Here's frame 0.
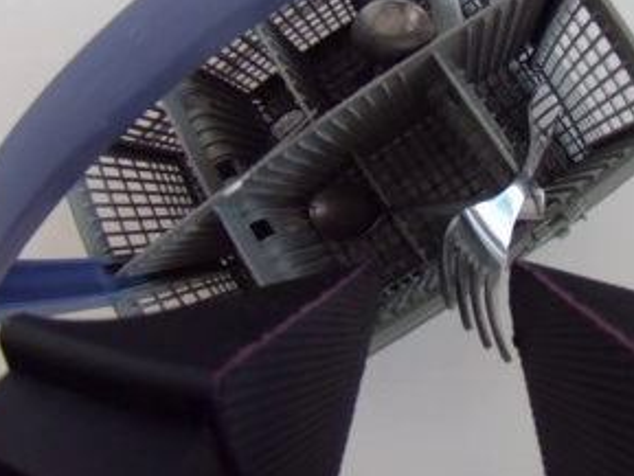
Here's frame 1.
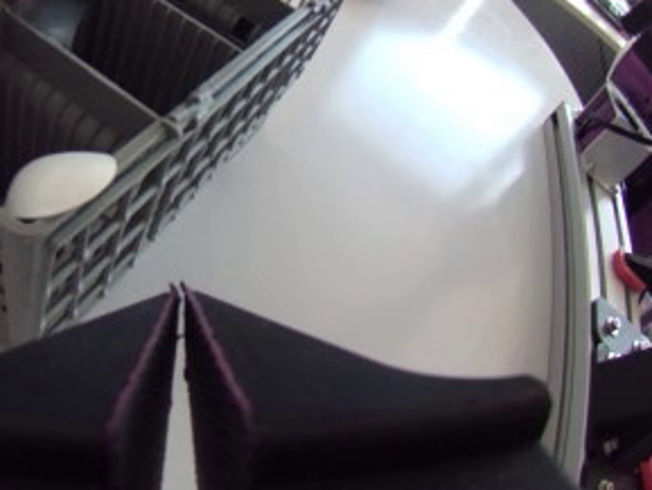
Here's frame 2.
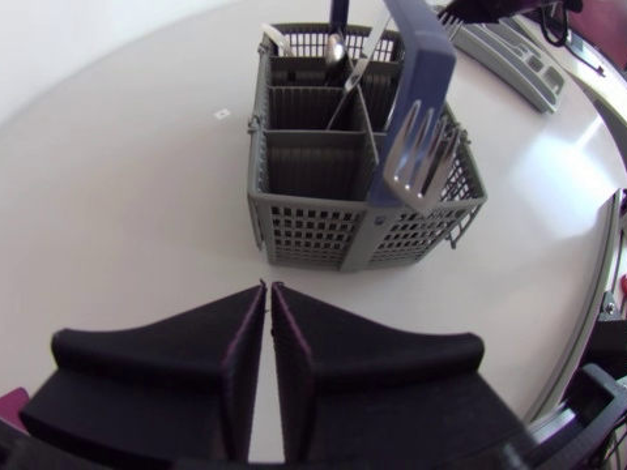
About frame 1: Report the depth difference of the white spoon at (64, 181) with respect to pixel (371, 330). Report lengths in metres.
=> -0.176
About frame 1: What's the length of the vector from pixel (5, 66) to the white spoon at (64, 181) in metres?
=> 0.070
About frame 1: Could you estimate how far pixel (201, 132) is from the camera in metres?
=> 0.159
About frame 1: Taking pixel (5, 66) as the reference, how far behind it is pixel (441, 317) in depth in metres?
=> 0.176
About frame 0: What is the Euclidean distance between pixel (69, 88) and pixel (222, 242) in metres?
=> 0.155
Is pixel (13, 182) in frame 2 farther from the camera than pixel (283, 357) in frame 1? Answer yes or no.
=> Yes.
